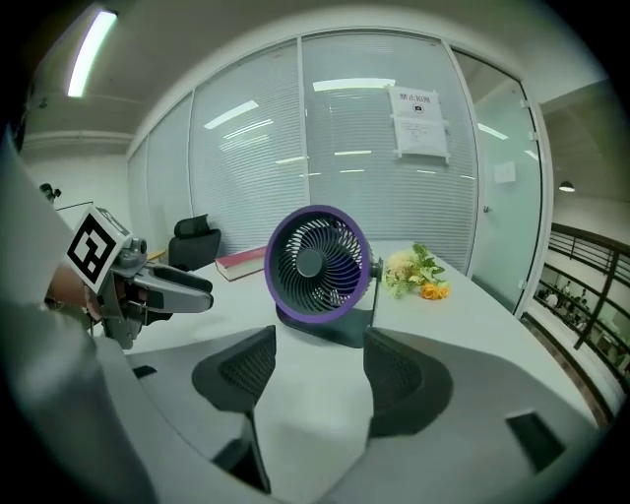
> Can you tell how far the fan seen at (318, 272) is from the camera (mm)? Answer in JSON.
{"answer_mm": 179}
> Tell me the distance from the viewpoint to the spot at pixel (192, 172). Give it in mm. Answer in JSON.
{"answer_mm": 987}
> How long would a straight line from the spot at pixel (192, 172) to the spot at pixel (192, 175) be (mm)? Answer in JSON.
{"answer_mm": 27}
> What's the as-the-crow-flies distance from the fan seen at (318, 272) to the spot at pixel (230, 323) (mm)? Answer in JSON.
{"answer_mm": 216}
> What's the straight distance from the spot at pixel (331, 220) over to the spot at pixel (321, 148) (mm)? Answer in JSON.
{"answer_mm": 837}
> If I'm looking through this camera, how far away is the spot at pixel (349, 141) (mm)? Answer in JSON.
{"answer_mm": 724}
